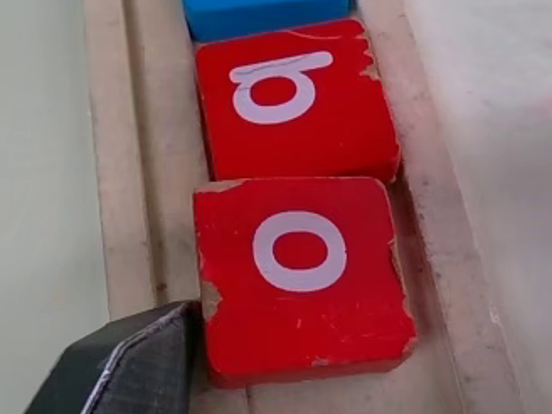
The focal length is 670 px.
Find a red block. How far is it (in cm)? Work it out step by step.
Pixel: (305, 298)
Edge pixels: (294, 178), (314, 378)
Span in pixels = √((314 - 294)² + (378 - 178)²) = 201 px
Actual span ≈ 3.0 cm
Distance = focal length × actual span / span in pixels = 670 × 3.0 / 201 = 10.0 cm
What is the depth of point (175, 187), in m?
0.111
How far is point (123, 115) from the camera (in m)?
0.114
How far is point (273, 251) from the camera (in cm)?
9.7
